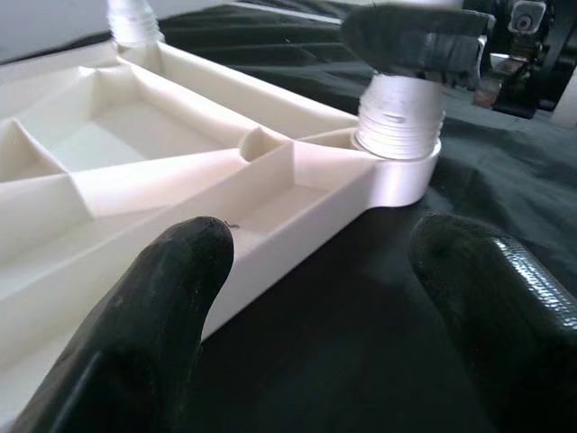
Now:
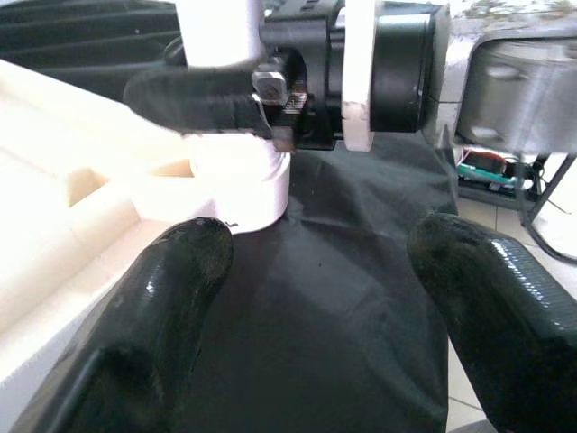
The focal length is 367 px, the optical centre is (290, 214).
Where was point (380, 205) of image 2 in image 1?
[534, 217]
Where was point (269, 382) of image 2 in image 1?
[422, 355]
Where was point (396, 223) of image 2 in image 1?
[553, 237]
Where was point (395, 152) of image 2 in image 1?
[550, 170]
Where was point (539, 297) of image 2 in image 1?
on the gripper
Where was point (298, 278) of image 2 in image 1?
hidden
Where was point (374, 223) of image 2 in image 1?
[528, 233]
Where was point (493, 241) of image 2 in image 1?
on the gripper
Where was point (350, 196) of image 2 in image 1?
[501, 204]
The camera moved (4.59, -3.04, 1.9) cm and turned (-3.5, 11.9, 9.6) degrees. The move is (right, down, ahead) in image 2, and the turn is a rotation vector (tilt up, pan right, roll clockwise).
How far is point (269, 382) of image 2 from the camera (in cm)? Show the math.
Same point in image 1: (422, 355)
Lens distortion: small
Corrected for the turn = (422, 355) rotated by (3.5, -11.9, -9.6) degrees = (357, 307)
Shift in x = 357 - 269 = 88 px
Pixels from centre = 357 - 290 = 67 px
Depth = (focal length * move right - pixels from centre * move ahead) / shift = (367 * 4.59 - 67 * 1.9) / 88 = (1684.53 - 127.3) / 88 = 1557.23 / 88 = 17.7 cm
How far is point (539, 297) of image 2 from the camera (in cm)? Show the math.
Same point in image 1: it moves with the camera, so can't triangulate
Depth by eye: about 6.1 cm
